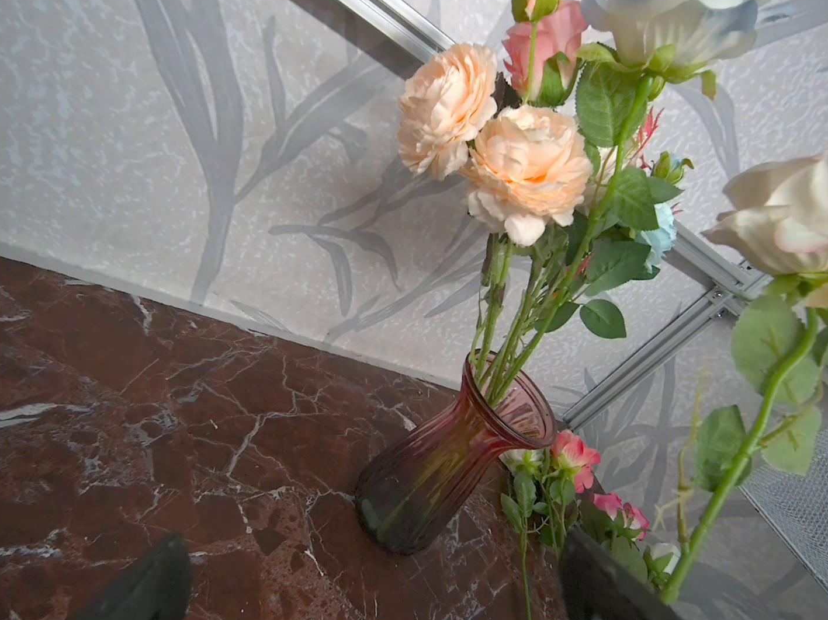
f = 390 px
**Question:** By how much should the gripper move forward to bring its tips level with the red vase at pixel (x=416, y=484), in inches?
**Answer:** 8.9in

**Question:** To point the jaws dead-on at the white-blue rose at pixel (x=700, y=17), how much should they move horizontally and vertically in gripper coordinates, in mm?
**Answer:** 163mm right / 130mm up

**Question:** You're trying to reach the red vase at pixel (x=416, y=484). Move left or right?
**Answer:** right

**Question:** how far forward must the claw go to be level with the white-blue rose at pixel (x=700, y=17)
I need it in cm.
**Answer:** 17.8cm

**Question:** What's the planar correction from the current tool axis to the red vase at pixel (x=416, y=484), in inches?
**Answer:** 1.7in right / 8.7in down

